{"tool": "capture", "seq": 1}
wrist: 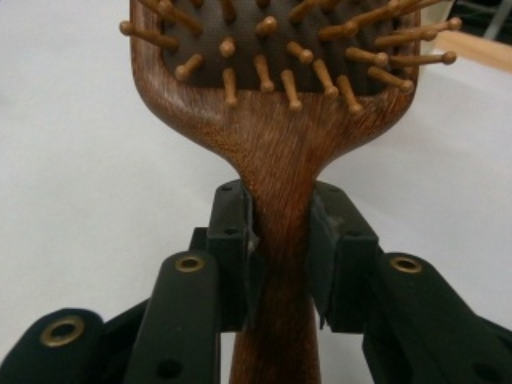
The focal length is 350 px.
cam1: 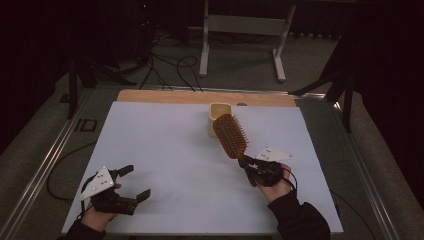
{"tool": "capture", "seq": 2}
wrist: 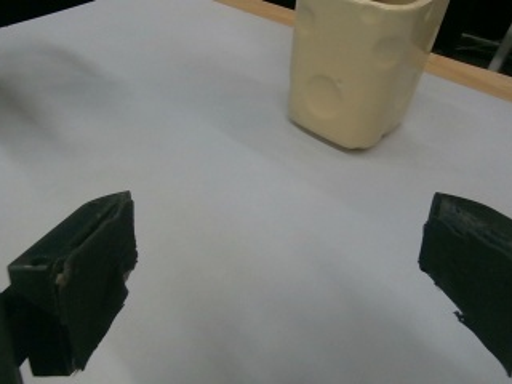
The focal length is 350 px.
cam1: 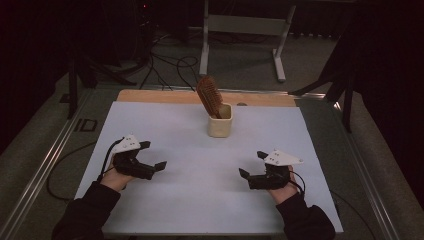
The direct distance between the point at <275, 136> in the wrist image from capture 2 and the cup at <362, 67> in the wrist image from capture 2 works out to 9.0 cm.
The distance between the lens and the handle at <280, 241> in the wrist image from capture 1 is 8.9 cm.
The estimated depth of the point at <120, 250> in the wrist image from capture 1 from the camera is 19.7 cm.
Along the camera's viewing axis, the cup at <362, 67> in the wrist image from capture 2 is 22.2 cm out.
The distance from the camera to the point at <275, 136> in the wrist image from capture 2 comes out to 28.9 cm.
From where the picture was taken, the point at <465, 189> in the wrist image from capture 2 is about 25.1 cm away.
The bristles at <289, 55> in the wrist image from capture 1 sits 8.5 cm from the camera.
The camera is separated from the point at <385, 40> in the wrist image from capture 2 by 20.7 cm.
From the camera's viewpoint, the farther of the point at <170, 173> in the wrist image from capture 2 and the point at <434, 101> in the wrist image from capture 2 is the point at <434, 101> in the wrist image from capture 2.
